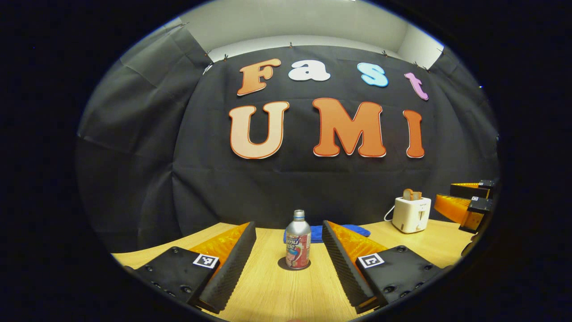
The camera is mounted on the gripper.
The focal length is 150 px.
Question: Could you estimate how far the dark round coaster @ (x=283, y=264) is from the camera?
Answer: ~12.3 in

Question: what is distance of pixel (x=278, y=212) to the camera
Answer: ~23.8 in

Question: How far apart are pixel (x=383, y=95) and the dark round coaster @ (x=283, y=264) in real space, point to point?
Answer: ~38.8 in

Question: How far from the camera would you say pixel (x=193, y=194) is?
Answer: ~23.5 in

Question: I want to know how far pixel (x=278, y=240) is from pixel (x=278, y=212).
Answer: ~5.9 in

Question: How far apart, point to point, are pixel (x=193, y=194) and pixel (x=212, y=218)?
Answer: ~6.5 in

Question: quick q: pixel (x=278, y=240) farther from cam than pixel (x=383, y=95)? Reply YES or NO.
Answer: NO

